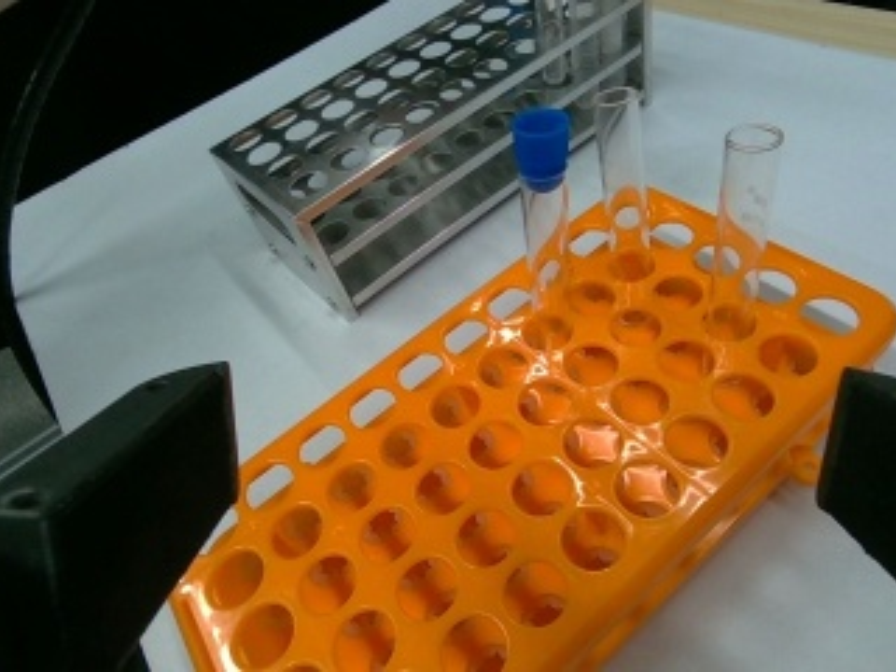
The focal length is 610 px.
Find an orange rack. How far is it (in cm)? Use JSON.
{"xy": [488, 508], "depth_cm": 18.8}
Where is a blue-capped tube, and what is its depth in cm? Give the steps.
Pixel: (541, 127)
Opposite edges: (522, 208), (567, 208)
Size in pixels = 567 - 522 = 45 px
Real size: about 1.4 cm
Depth = focal length * real size / size in pixels = 610 * 1.4 / 45 = 19.0 cm
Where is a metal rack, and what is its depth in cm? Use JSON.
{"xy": [371, 166], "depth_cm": 28.5}
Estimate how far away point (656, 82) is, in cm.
40.9
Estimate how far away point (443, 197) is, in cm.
33.6
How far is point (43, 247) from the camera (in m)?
0.45
